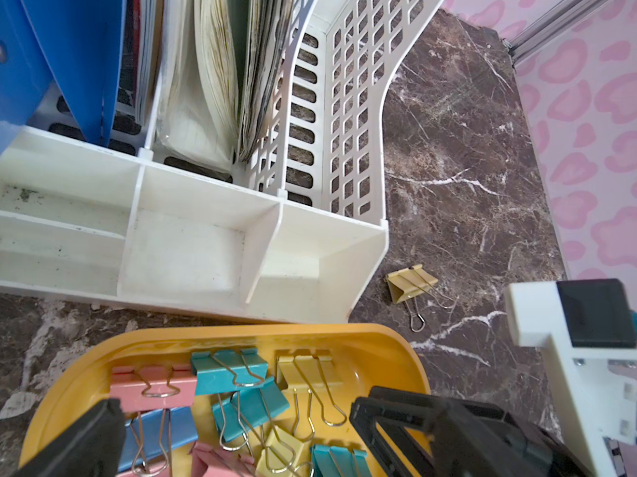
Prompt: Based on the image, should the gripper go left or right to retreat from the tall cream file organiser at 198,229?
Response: right

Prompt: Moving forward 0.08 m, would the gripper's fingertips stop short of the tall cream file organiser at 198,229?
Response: Yep

